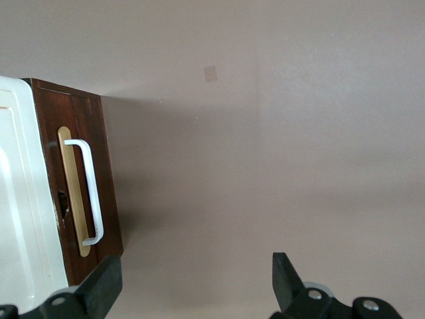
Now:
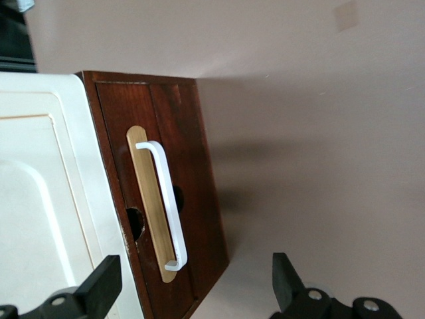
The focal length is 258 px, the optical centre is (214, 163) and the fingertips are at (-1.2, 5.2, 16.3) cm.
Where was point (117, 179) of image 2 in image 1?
[52, 166]
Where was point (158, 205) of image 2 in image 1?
[78, 192]
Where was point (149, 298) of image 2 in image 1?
[71, 267]
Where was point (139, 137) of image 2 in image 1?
[66, 136]
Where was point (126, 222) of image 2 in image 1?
[57, 201]
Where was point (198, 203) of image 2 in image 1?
[103, 195]
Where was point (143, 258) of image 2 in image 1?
[67, 233]
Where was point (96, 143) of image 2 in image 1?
[38, 136]
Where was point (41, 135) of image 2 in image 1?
[5, 123]
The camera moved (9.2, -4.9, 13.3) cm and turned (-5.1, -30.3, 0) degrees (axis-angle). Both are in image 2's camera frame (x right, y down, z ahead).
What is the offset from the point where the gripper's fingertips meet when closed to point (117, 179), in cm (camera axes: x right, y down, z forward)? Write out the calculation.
In image 1: (52, 166)
Lens distortion: small
With the camera's turn undone = (52, 166) rotated by (5.1, 30.3, 0) degrees = (206, 144)
Disparity in x = 206 - 117 = 89 px
Pixels from centre = 206 - 214 = -8 px
Depth = (focal length × move right - pixels from centre × move ahead) / disparity = (258 × 9.2 - (-8) × 13.3) / 89 = (2373.6 - (-106.4)) / 89 = 2480 / 89 = 27.9 cm
Right of the camera = (x - centre x) × depth / focal length = (117 - 214) × 27.9 / 258 = -10.5 cm
Down from the camera = (y - centre y) × depth / focal length = (179 - 163) × 27.9 / 258 = 1.7 cm
From the fingertips = (right, down, depth) - fingertips = (-10.5, 1.7, 27.9) - (-1.2, 5.2, 16.3) = (-9.3, -3.5, 11.6) cm
Between the fingers? no
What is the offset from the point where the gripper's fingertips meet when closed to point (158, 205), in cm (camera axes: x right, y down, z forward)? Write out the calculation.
In image 1: (78, 192)
Lens distortion: small
With the camera's turn undone = (78, 192) rotated by (5.1, 30.3, 0) degrees = (226, 166)
Disparity in x = 226 - 158 = 68 px
Pixels from centre = 226 - 214 = 12 px
Depth = (focal length × move right - pixels from centre × move ahead) / disparity = (258 × 9.2 - 12 × 13.3) / 68 = (2373.6 - 159.6) / 68 = 2214 / 68 = 32.6 cm
Right of the camera = (x - centre x) × depth / focal length = (158 - 214) × 32.6 / 258 = -7.1 cm
Down from the camera = (y - centre y) × depth / focal length = (205 - 163) × 32.6 / 258 = 5.3 cm
From the fingertips = (right, down, depth) - fingertips = (-7.1, 5.3, 32.6) - (-1.2, 5.2, 16.3) = (-5.9, 0.1, 16.3) cm
Between the fingers? no
